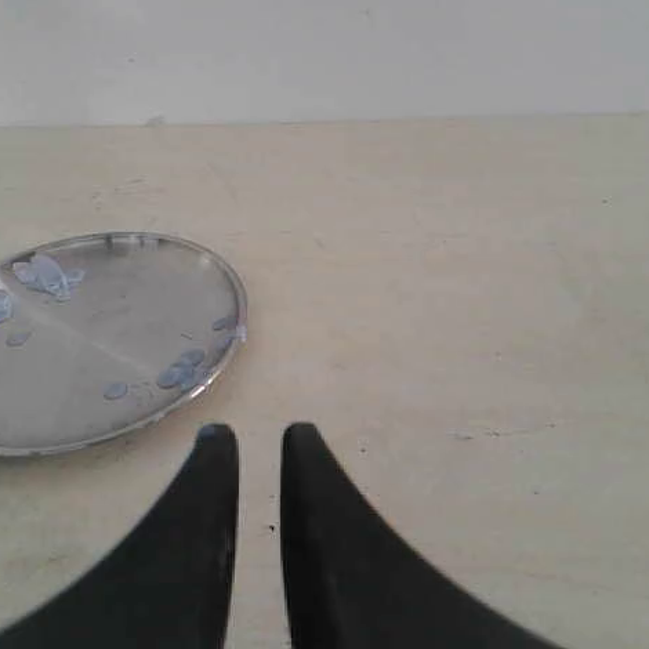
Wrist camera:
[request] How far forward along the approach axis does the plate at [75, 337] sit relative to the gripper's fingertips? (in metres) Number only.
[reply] 0.272
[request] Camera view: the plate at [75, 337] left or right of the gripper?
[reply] left
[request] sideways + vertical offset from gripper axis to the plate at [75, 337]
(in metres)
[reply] 0.111 left; 0.099 down
